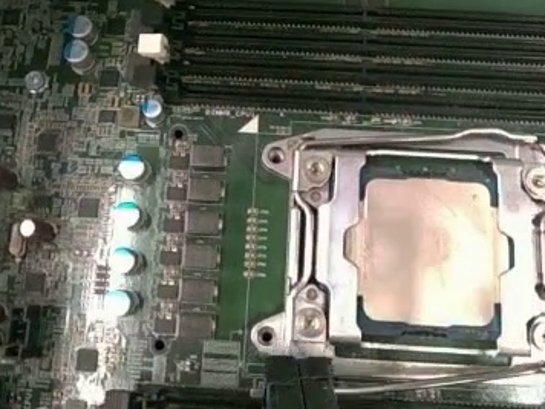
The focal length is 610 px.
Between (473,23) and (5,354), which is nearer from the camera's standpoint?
(5,354)

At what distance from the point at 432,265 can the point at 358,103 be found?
0.06 metres

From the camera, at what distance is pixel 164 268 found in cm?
18.9

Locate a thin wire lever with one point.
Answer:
(446,379)

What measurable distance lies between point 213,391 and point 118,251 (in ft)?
0.16

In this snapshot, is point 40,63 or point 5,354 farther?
point 40,63

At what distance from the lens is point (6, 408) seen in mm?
183

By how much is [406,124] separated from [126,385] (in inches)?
4.67

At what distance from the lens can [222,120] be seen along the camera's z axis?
0.20m

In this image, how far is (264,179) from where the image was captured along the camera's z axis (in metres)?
0.19

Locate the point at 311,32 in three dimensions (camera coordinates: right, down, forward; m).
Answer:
(0.013, -0.057, 0.200)

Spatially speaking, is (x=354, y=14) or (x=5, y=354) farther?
(x=354, y=14)

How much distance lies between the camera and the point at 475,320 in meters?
0.18

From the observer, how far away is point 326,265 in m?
0.18

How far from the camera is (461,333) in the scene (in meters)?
0.18

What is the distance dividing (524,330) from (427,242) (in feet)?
0.12

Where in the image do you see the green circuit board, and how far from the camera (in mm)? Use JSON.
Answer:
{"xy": [216, 22], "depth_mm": 202}

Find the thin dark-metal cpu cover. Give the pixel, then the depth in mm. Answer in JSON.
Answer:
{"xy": [426, 149], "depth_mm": 193}

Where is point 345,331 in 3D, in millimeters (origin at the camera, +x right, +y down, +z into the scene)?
(21, 37, 181)

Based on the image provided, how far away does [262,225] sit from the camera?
19.2 cm
